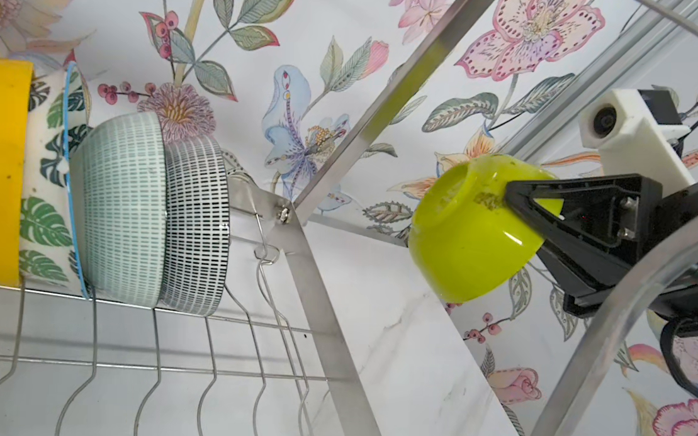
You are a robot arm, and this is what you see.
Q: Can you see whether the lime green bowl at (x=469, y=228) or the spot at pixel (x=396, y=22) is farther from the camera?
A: spot at pixel (x=396, y=22)
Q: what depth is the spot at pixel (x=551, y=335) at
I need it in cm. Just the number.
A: 62.2
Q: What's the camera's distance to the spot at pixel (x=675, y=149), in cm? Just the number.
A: 32.9
